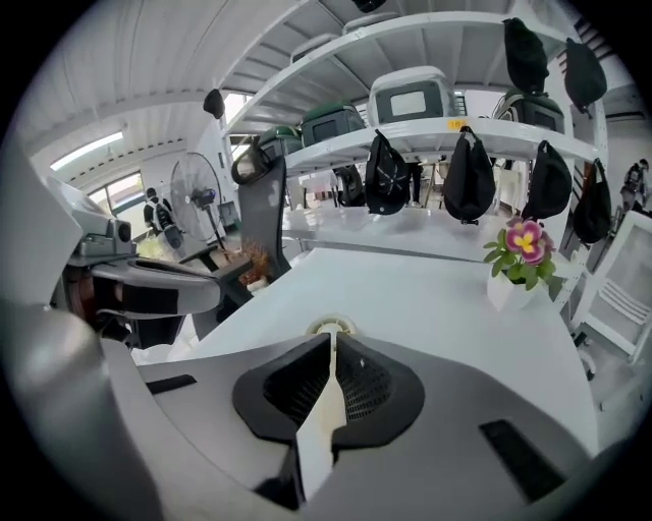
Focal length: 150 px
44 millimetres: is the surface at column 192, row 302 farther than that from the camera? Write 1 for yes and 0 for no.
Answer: 1
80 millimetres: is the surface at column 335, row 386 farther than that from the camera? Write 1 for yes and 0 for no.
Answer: 1
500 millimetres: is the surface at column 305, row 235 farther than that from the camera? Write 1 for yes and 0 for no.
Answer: 1
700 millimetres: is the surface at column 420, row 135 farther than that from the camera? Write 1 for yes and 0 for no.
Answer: 0
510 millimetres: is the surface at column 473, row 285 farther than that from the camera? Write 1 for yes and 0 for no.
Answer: 0
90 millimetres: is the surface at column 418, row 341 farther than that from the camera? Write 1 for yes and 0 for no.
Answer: 1
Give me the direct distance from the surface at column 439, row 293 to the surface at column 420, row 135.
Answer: Roughly 465 millimetres
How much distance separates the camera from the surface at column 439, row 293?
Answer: Roughly 256 millimetres
